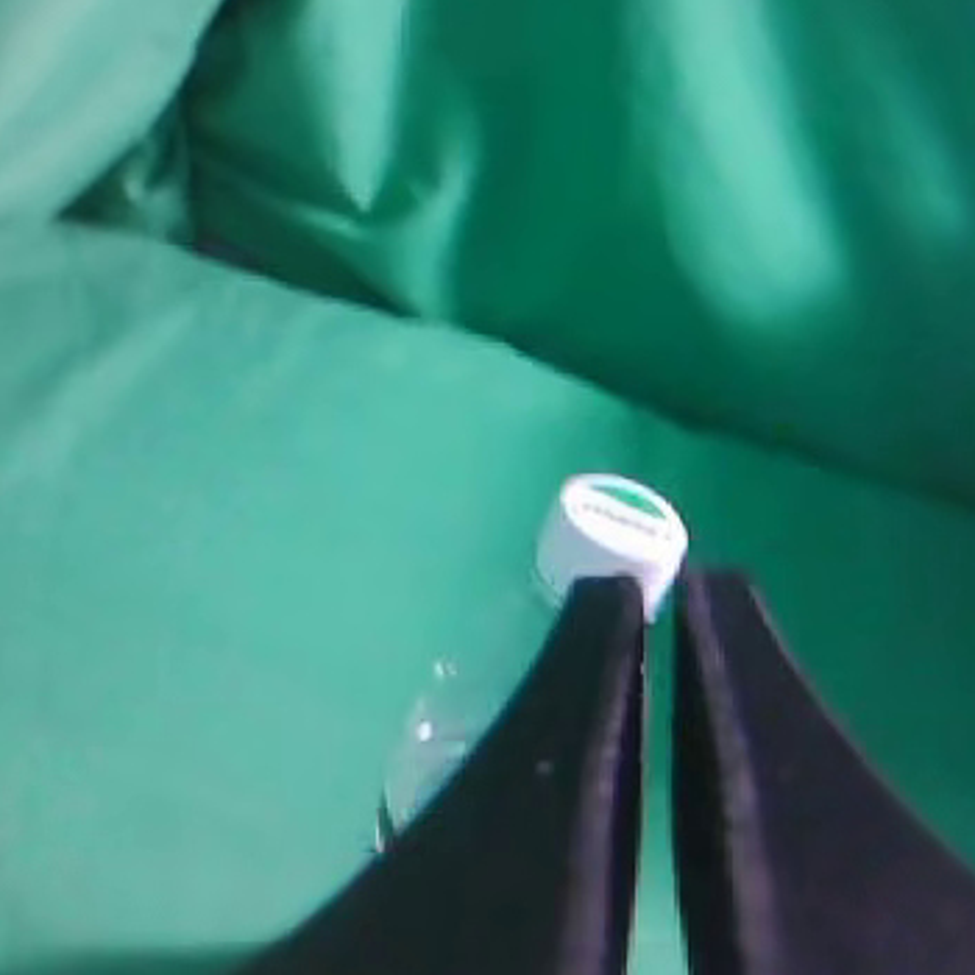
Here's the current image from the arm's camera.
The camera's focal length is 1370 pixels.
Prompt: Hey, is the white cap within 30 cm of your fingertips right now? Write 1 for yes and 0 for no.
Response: 1

